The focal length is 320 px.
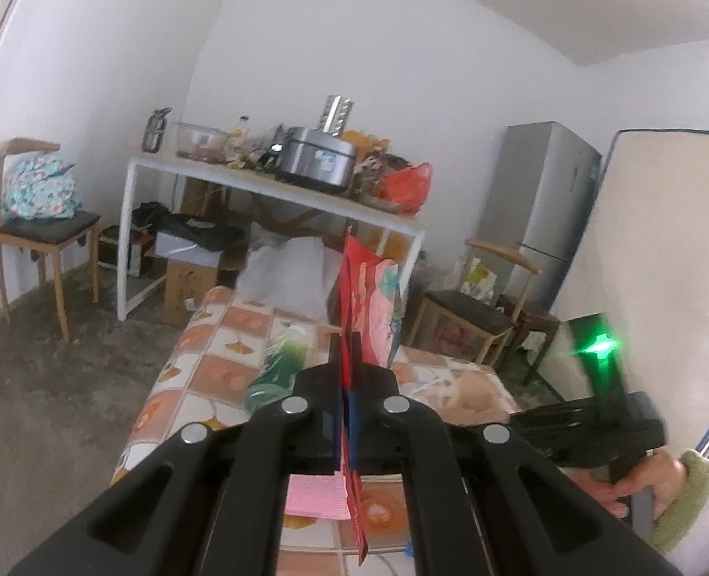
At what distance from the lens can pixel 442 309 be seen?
138.3 centimetres

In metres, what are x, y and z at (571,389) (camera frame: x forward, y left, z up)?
(1.524, -1.293, -0.631)

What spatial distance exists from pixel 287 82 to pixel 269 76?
15.0 cm

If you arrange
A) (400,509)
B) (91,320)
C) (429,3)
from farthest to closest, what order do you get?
(429,3) → (91,320) → (400,509)

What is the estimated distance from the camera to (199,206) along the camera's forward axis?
162.8 cm

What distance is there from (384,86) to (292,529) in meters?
2.491

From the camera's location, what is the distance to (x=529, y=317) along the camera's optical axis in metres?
1.494

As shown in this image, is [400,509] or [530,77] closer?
[400,509]

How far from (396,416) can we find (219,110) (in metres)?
2.545

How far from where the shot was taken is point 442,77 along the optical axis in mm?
2016

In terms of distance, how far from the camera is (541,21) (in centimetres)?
167.5

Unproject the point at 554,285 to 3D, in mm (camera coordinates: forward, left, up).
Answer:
(1974, -1430, -10)

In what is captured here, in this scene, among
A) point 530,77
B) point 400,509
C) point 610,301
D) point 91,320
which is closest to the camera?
point 400,509

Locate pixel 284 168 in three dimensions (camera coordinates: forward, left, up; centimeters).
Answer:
(105.0, 24.6, 41.7)

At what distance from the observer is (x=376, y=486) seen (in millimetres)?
332

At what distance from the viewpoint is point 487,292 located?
198.1cm

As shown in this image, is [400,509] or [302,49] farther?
[302,49]

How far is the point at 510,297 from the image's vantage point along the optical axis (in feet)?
5.746

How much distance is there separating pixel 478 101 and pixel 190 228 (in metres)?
2.268

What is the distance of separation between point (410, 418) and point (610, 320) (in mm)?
1978

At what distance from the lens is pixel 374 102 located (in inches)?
81.28

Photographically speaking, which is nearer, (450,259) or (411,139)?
(411,139)

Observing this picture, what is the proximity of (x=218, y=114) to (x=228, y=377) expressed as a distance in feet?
7.433
